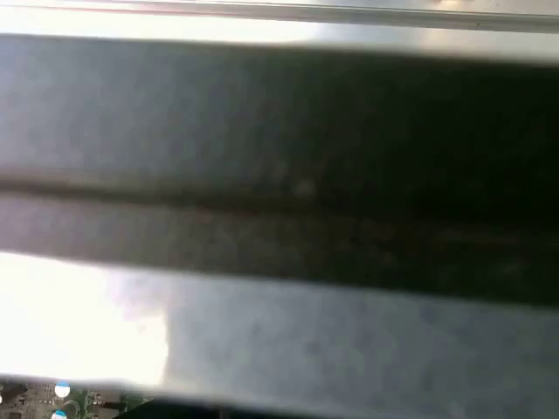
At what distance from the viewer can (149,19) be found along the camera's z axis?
209 mm

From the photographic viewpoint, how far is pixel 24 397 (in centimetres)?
17.4

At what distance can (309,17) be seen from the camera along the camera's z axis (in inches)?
7.99

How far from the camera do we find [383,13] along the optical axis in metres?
0.200

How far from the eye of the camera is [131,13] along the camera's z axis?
0.209 meters
